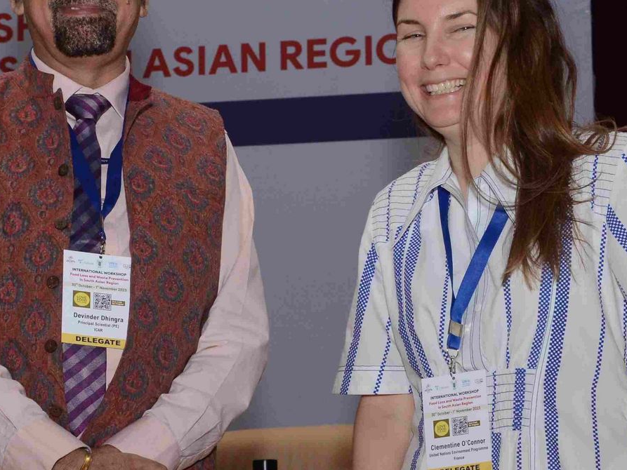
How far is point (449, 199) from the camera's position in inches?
82.2

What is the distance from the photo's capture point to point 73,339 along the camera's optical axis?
202 cm

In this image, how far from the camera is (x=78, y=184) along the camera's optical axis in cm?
214

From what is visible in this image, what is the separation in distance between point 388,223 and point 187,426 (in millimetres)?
459

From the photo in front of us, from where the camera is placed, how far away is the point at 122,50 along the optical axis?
224 cm

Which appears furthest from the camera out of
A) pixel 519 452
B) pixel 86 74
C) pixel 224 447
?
pixel 224 447

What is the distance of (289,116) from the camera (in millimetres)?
5597

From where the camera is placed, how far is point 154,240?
2.12 meters

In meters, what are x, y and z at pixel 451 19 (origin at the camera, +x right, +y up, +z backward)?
(0.21, 0.32, -2.04)

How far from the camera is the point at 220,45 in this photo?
5635 mm

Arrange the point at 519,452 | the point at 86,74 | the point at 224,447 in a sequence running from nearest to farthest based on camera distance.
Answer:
the point at 519,452 < the point at 86,74 < the point at 224,447

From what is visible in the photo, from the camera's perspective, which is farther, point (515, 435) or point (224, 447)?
point (224, 447)

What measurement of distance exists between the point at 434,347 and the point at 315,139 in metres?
3.64

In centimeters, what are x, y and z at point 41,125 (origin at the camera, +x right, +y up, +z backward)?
(-45, 18, -217)

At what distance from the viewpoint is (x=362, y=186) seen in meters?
5.55

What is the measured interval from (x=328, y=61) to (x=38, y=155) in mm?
3580

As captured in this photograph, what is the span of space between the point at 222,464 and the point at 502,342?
11.3ft

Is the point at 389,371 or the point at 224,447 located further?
the point at 224,447

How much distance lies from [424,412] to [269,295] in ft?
11.8

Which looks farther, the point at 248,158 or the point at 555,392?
the point at 248,158

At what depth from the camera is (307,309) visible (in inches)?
216

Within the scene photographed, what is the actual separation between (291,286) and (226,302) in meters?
3.31

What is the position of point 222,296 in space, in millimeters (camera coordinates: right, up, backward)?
(-152, -102, -2203)
